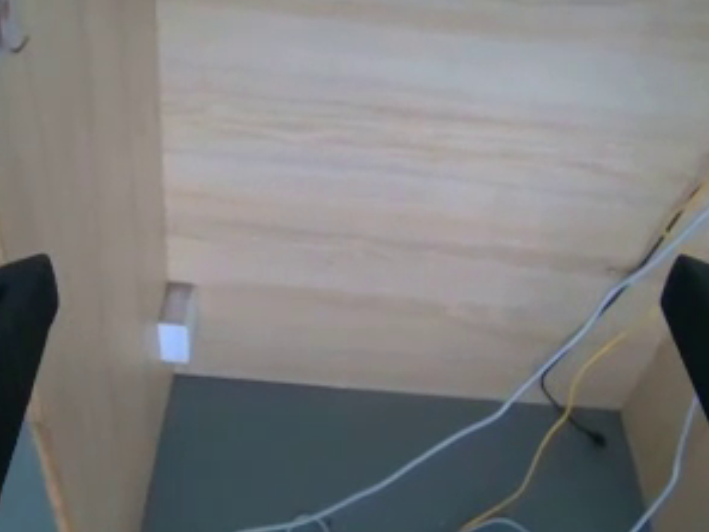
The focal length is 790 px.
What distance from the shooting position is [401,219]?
102.2 centimetres

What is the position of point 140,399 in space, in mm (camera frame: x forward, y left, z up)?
(940, 253, -160)

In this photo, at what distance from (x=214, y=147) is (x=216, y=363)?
384 millimetres

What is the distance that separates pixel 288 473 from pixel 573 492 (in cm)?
41.2

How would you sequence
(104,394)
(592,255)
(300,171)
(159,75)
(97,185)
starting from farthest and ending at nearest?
(592,255)
(300,171)
(159,75)
(104,394)
(97,185)

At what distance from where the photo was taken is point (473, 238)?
104.7cm

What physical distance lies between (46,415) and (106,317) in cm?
17.3

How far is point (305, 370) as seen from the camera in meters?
1.212

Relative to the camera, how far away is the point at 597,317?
1140mm

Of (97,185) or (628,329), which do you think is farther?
(628,329)

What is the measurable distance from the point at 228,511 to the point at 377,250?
40.4cm

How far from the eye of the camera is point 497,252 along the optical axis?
3.492 ft

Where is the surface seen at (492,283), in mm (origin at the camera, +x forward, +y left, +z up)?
(1102, -185, -28)

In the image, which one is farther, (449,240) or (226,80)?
(449,240)

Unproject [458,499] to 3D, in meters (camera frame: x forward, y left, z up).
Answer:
(1.135, -0.147, -0.332)

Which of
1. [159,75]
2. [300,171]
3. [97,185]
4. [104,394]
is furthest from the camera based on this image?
[300,171]

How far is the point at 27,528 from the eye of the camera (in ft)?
3.260

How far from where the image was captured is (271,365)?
1202mm

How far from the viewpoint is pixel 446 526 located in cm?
110.6

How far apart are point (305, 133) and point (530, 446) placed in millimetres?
593

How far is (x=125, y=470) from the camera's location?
0.888 metres

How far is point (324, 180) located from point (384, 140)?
89 mm

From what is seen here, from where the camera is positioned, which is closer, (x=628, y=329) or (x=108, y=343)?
(x=108, y=343)
